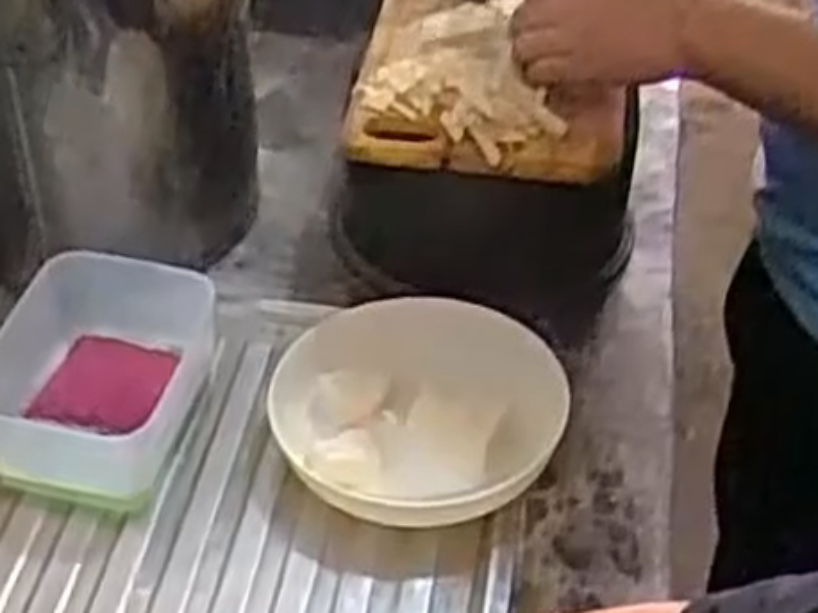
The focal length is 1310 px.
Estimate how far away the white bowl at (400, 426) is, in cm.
85.3
